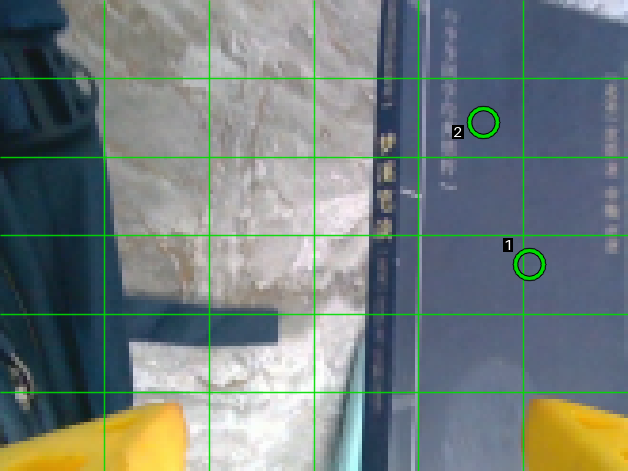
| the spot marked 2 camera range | 12 cm. |
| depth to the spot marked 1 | 13 cm. |
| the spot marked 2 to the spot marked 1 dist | 4 cm. |
